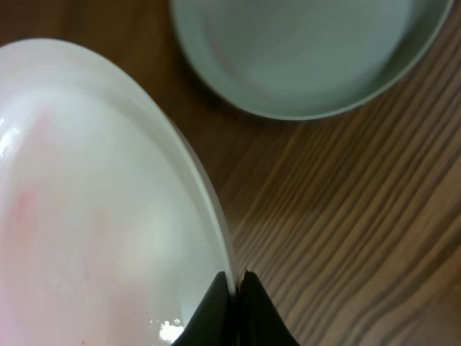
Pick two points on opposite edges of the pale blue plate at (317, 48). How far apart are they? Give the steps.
Physical span ≈ 16.2 cm
Edges: (186, 60), (418, 60)
Apparent span = 418 - 186 = 232 px
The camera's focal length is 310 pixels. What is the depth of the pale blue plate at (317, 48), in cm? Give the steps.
Depth = focal length × physical span / apparent span = 310 × 16.2 / 232 = 21.6 cm
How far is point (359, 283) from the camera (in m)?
0.233
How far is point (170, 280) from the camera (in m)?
0.114
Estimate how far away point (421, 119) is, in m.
0.214
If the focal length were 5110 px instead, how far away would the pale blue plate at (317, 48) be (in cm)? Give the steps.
Depth = focal length × physical span / apparent span = 5110 × 16.2 / 232 = 356.8 cm
